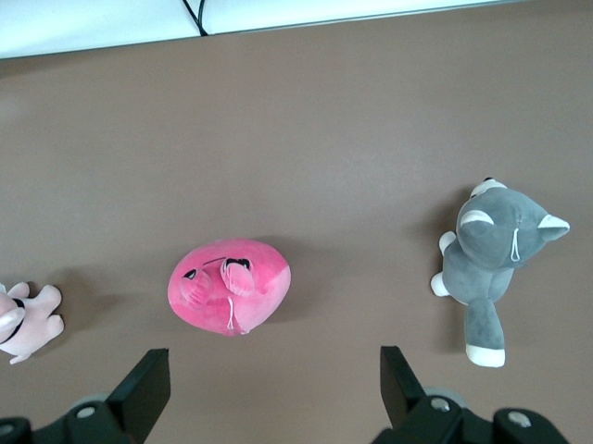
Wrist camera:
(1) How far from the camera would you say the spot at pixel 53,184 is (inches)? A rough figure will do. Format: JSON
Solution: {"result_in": 25}
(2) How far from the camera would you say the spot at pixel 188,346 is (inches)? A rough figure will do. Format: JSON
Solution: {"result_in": 26}
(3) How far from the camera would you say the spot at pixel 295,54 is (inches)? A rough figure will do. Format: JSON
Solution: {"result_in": 24}
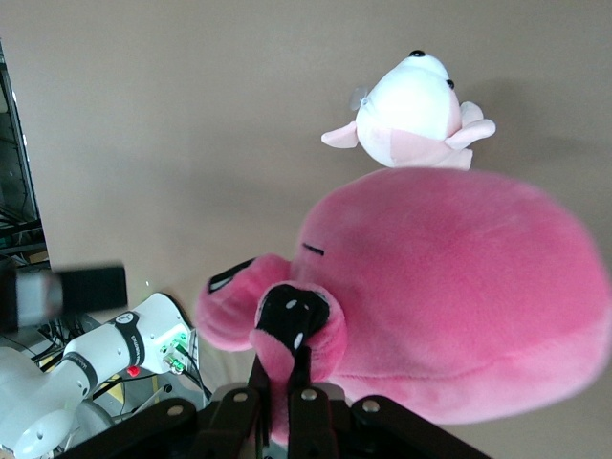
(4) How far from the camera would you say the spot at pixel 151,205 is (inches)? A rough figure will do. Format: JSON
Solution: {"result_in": 35}
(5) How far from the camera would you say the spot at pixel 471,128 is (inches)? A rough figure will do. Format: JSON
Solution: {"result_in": 13}
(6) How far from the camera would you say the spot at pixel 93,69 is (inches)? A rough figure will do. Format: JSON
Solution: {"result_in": 34}
